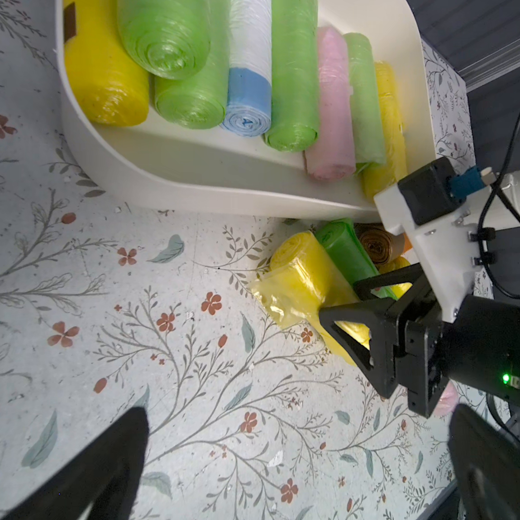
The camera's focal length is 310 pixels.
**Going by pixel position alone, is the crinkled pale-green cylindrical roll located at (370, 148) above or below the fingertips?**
above

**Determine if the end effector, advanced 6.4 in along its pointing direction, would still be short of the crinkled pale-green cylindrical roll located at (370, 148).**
yes

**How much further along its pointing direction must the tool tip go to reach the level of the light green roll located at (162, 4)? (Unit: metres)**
0.127 m

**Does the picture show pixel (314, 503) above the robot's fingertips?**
no

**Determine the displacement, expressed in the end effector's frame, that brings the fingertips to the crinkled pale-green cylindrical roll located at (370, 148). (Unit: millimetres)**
right by 79 mm / up by 32 mm / forward by 269 mm

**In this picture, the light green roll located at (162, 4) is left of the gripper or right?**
left

